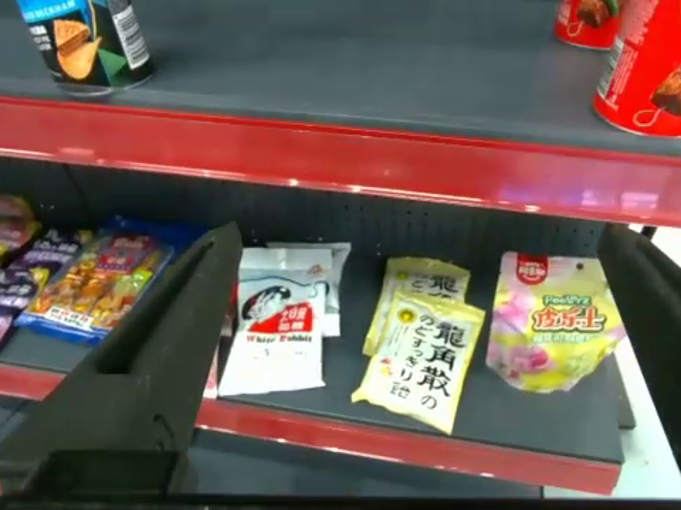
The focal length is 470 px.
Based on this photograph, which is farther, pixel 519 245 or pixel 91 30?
pixel 519 245

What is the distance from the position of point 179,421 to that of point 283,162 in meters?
0.23

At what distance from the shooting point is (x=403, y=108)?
296 mm

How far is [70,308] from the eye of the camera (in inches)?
28.57

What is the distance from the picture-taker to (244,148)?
0.30 meters

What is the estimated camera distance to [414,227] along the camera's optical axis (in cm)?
75.7

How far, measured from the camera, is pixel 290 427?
62.2 cm

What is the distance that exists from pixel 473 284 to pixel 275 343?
322mm

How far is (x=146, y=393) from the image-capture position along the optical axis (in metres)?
0.08

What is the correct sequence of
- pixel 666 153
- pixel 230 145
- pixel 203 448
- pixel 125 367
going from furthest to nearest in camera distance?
pixel 203 448, pixel 230 145, pixel 666 153, pixel 125 367

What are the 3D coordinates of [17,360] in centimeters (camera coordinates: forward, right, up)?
(70.4, -44.9, -14.9)

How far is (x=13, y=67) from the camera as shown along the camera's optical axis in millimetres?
376

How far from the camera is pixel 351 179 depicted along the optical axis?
11.60 inches

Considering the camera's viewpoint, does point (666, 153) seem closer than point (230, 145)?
Yes

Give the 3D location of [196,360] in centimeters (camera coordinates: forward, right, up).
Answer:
(10.0, -2.9, -2.2)

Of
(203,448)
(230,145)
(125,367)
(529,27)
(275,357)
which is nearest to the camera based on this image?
(125,367)

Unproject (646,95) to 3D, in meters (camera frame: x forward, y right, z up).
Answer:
(0.250, 0.173, 0.090)

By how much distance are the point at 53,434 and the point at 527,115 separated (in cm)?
28.7

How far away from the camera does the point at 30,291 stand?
78.6 cm

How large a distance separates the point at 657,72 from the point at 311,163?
203 mm

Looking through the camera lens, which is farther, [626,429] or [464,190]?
[626,429]

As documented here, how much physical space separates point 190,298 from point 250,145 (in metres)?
0.22

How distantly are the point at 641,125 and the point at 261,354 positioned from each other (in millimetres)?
526
